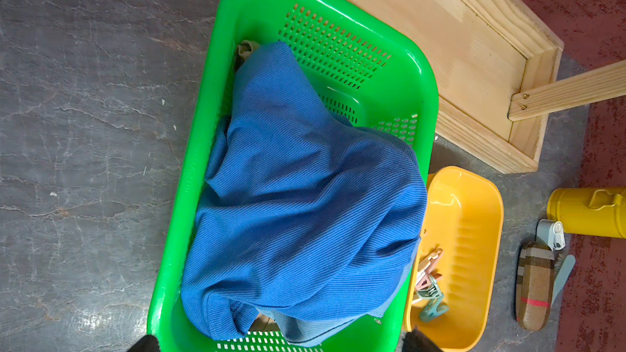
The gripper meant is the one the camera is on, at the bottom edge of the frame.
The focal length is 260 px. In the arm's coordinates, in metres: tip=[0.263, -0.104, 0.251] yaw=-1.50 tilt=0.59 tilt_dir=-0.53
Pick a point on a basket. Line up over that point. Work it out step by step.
Basket: at (365, 67)
Where the gripper would land: (226, 263)
Offset right in the picture ≈ 0.182 m
Offset up in the picture ≈ 0.209 m
Picture right, in the arm's axes = (cos(yaw), sin(yaw)) = (cos(-1.50), sin(-1.50)) = (0.071, -0.997)
Picture up, in the arm's axes = (-sin(yaw), cos(yaw)) = (0.997, 0.071)
Move = offset right × picture right + offset up × picture up = 0.182 × (0.071, -0.997) + 0.209 × (0.997, 0.071) = (0.221, -0.167) m
Target = tip + move = (0.263, -0.104) + (0.221, -0.167) = (0.484, -0.271) m
Length of the move = √(0.221² + (-0.167)²) = 0.277 m
Lined up already (within 0.02 m)? 0.277 ≥ 0.02, so no
